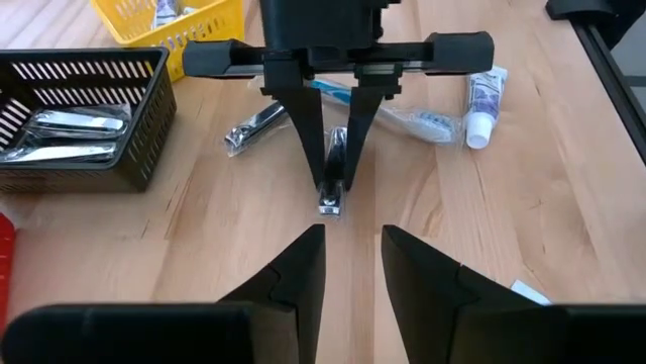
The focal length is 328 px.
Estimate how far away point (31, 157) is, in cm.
24.6
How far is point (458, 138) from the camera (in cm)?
25.3
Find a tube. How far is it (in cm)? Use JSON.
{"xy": [483, 101], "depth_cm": 25.1}
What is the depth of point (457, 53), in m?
0.17
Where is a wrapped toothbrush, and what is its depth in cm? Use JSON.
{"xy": [393, 114], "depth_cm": 25.9}
